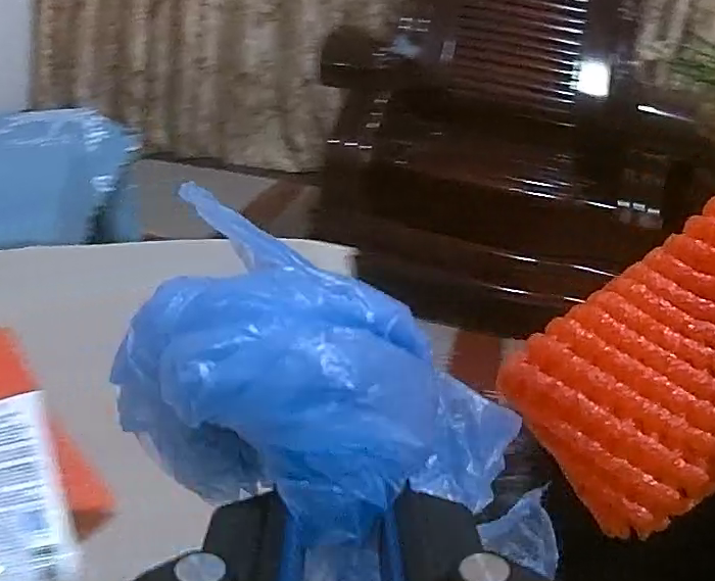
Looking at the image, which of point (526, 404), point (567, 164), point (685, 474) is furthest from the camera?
point (567, 164)

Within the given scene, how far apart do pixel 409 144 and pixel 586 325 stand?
54.83 inches

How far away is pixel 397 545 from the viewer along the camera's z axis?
0.085 meters

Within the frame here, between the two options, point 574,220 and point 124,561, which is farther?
point 574,220

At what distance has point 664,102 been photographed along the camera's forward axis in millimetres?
1184

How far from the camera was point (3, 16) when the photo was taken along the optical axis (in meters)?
2.019

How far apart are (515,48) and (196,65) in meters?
1.164

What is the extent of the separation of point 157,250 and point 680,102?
45.59 inches

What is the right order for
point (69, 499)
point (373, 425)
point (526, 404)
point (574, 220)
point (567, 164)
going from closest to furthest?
point (373, 425) → point (526, 404) → point (69, 499) → point (574, 220) → point (567, 164)

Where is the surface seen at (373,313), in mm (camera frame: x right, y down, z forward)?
(3, 4, 115)

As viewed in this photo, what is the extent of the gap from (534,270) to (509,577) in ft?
4.354

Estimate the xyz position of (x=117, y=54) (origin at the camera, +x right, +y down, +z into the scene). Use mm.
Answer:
(-926, -923, 2206)

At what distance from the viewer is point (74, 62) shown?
2.257m

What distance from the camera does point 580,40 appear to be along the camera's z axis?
65.86 inches

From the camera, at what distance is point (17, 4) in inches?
81.94

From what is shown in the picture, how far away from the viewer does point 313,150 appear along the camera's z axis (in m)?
2.270

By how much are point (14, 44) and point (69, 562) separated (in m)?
2.540

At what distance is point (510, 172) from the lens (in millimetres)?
1411

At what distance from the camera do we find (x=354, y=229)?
1.423 meters

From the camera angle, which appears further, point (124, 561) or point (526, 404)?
point (124, 561)

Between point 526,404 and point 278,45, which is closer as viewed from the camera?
point 526,404

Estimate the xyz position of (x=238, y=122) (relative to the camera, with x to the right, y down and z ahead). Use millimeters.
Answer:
(-441, -630, 2267)

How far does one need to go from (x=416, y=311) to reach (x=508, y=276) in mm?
258
